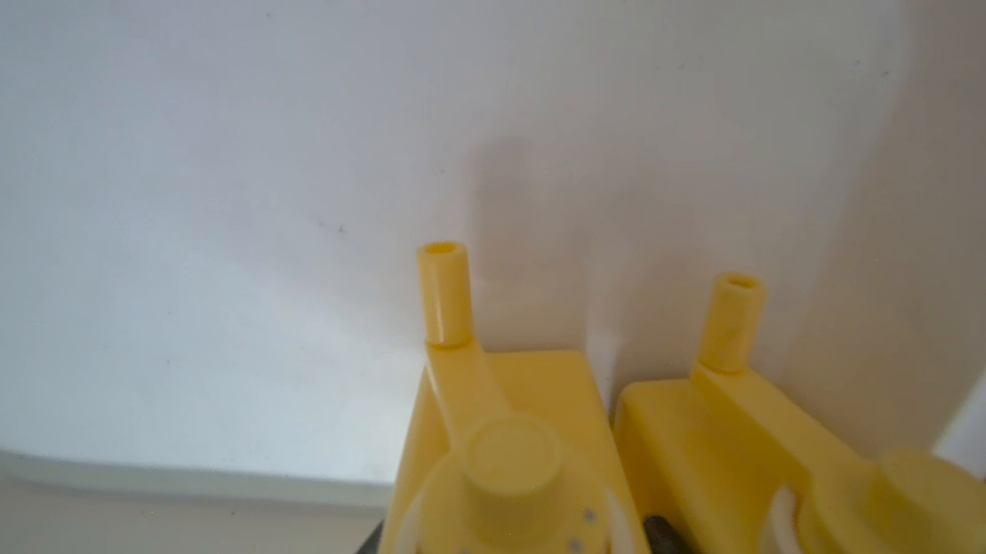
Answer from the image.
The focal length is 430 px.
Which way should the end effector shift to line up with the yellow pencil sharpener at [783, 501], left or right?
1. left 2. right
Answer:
2. right
